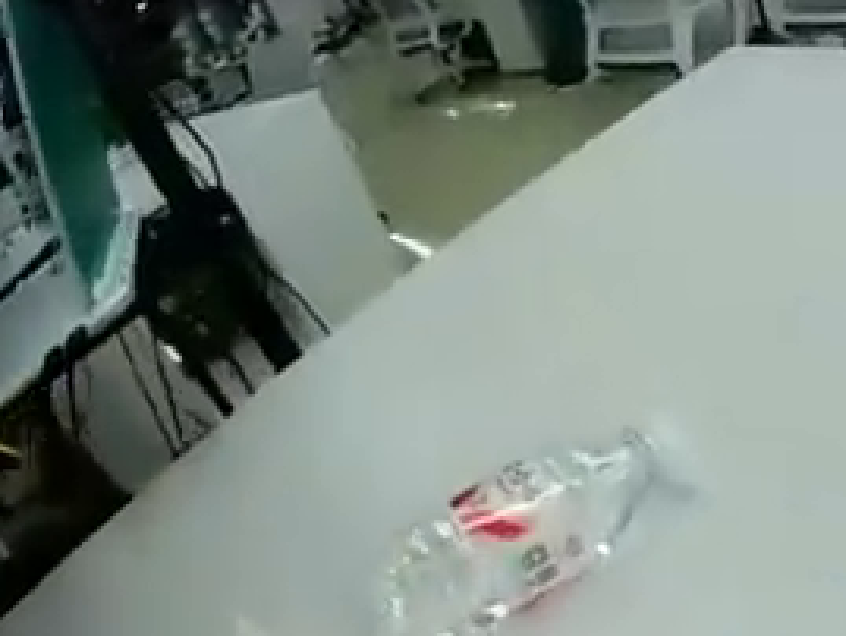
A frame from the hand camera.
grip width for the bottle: 60 mm
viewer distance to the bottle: 276 mm
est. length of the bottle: 148 mm
